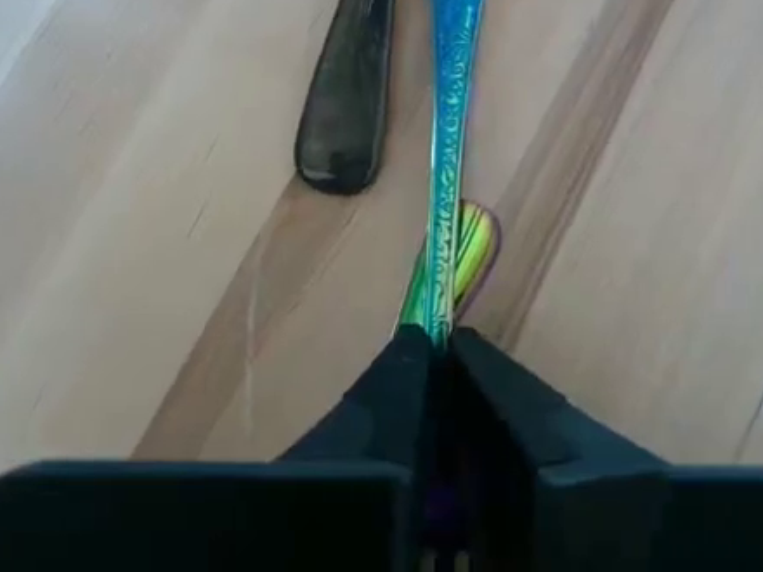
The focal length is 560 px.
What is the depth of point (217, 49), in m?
0.132
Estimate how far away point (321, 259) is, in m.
0.118
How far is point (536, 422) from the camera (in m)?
0.069
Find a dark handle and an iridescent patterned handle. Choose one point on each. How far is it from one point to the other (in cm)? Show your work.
Dark handle: pixel (342, 129), depth ≈ 12.2 cm
Iridescent patterned handle: pixel (458, 26), depth ≈ 11.9 cm
Gap in the image plane ≈ 3.2 cm
Depth gap = 12.2 - 11.9 = 0.3 cm
Total distance = sqrt(gap in the image plane^2 + depth gap^2) = sqrt(3.2^2 + 0.3^2) = 3.2 cm
